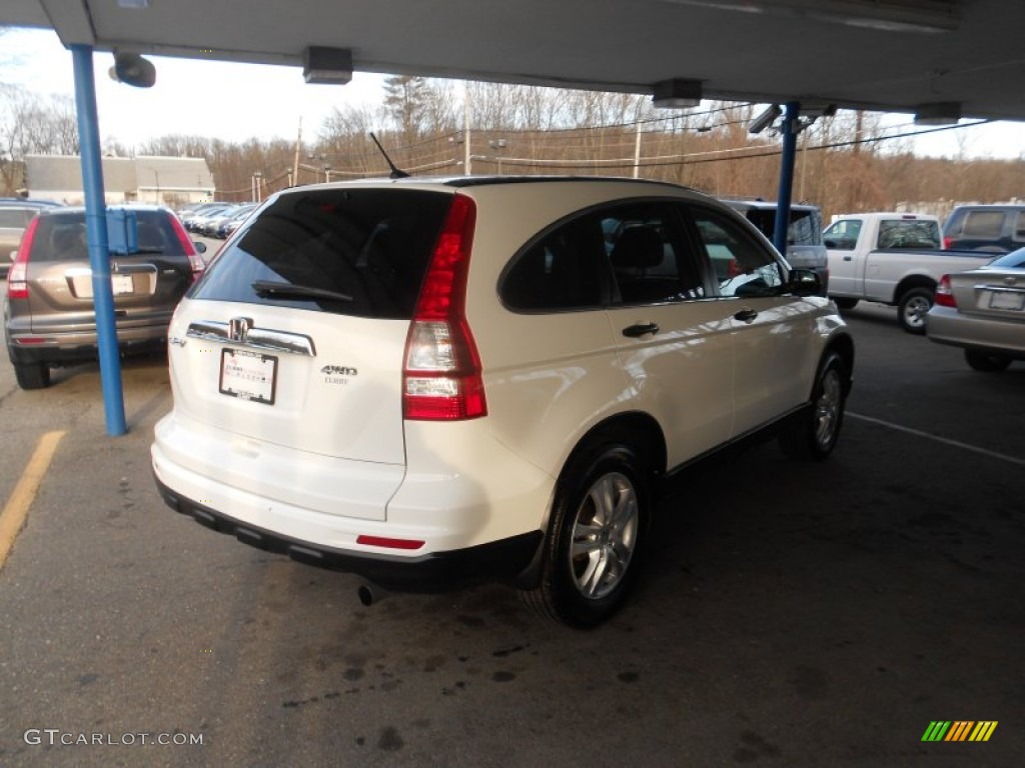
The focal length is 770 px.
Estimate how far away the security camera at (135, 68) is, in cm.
619.9
